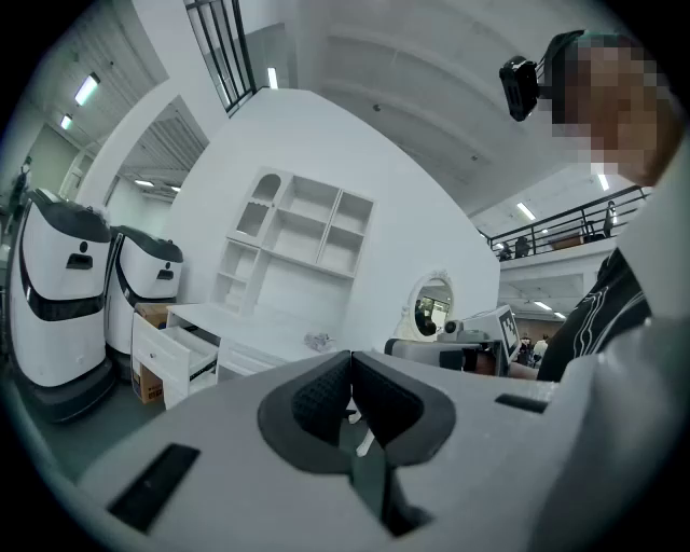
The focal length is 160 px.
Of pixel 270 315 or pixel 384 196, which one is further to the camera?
pixel 384 196

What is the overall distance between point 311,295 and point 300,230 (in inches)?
22.29

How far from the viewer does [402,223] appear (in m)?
1.484

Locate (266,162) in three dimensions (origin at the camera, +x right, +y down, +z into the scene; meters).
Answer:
(-0.815, -1.128, 1.351)

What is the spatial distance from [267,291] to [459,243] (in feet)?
6.577

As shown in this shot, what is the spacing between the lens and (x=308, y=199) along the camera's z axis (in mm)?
1371

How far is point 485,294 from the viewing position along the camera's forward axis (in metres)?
1.625

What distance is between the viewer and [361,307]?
52.99 inches

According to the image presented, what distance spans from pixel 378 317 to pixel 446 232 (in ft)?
3.853

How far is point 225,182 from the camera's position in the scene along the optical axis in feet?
4.191

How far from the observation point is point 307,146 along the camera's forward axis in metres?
1.420

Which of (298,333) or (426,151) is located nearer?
(298,333)

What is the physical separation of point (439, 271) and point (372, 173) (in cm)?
119.5

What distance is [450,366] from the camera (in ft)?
0.414

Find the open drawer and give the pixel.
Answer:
(171, 356)

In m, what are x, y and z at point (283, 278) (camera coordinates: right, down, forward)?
(-0.530, 0.039, 1.277)

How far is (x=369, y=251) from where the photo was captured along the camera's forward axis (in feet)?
4.596

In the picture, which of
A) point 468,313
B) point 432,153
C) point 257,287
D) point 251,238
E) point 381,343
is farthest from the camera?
point 432,153
